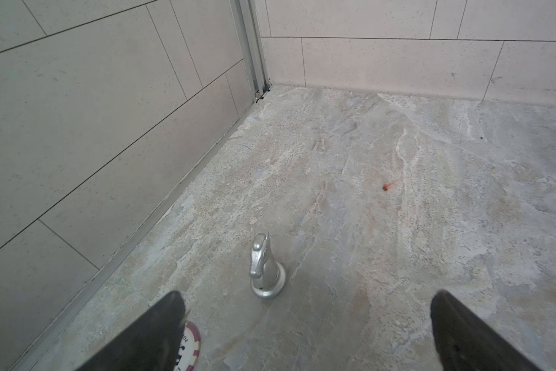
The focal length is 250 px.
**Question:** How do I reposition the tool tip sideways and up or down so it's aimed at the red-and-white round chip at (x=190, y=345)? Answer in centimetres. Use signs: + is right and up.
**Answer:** [-8, -11]

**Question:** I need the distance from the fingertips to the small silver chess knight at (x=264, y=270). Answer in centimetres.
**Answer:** 11

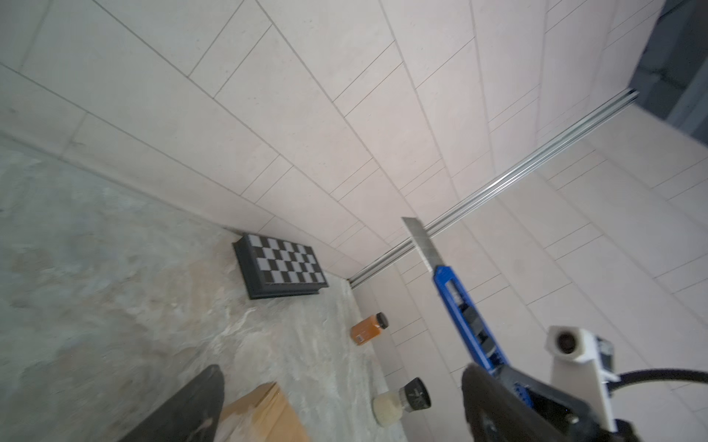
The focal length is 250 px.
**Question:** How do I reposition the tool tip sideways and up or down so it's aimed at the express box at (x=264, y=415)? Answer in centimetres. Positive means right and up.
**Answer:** [-6, -13]

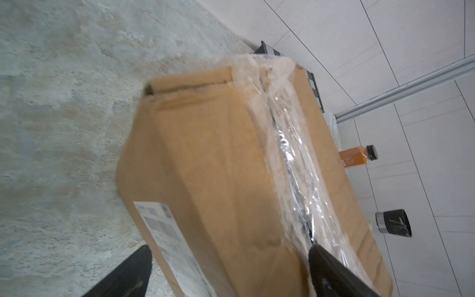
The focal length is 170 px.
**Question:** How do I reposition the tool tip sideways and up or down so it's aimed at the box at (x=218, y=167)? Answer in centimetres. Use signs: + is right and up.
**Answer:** [0, 5]

